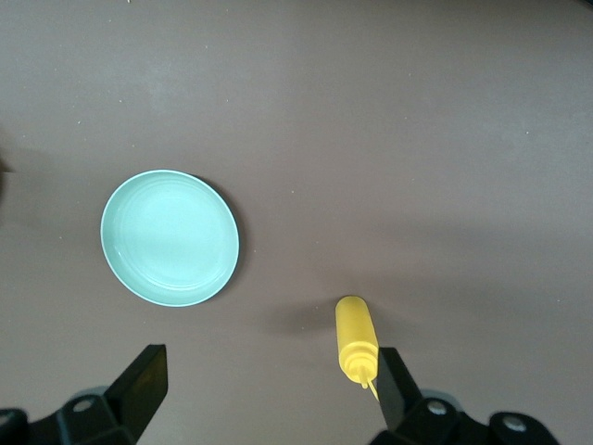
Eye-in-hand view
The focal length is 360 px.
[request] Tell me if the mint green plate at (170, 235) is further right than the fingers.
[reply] No.
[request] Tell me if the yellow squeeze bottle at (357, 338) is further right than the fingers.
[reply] Yes.
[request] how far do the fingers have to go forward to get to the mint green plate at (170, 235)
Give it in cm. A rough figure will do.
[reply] 36 cm or so.
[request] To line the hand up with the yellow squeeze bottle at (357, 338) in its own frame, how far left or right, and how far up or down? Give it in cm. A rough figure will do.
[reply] Go 7 cm to the right and 8 cm down.
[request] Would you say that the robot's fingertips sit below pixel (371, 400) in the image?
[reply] No.
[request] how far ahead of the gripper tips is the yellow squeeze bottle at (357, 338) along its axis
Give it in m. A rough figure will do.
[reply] 0.20 m.
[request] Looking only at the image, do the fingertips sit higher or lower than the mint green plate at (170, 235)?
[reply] In the image, the fingertips appear lower than the mint green plate at (170, 235).
